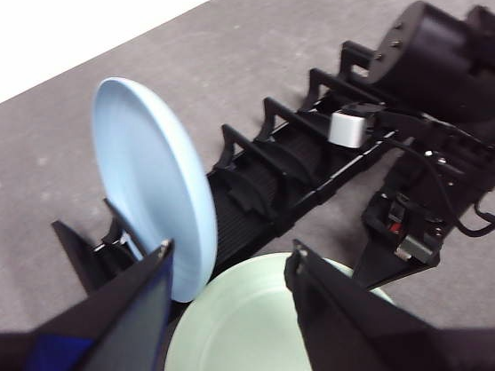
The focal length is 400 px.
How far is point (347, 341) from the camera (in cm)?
8.5
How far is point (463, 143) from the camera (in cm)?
25.8
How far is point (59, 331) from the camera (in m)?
0.078
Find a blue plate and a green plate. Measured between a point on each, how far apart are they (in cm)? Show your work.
Blue plate: pixel (148, 182), depth ≈ 39.8 cm
Green plate: pixel (243, 332), depth ≈ 36.8 cm
Difference in the image plane ≈ 16.4 cm
Depth difference = 39.8 - 36.8 = 3.0 cm
Straight-line distance = sqrt(difference in the image plane^2 + depth difference^2) = sqrt(16.4^2 + 3.0^2) = 16.7 cm
